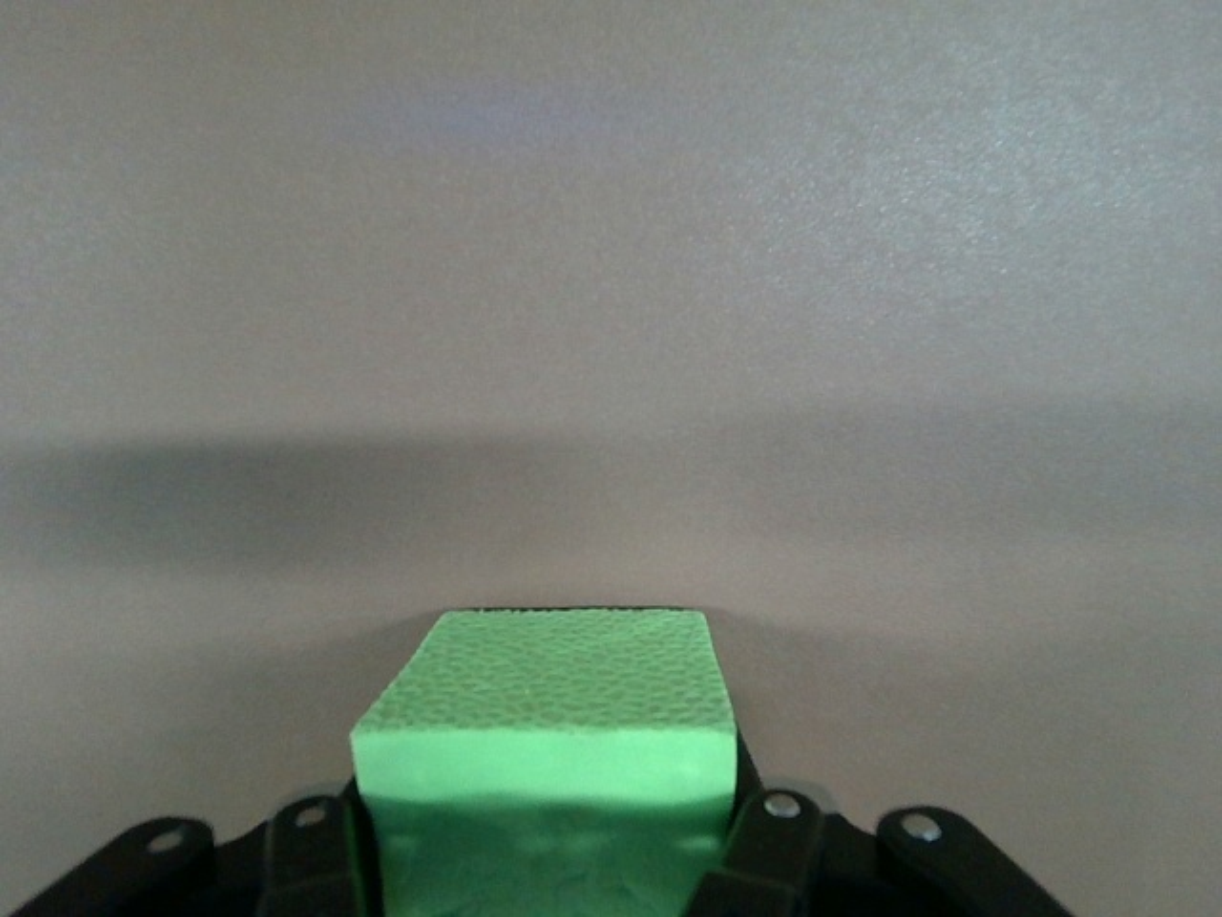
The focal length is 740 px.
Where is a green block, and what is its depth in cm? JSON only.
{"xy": [545, 755], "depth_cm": 11.5}
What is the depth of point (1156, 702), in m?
0.178
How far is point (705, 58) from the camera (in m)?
0.156
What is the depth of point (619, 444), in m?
0.170
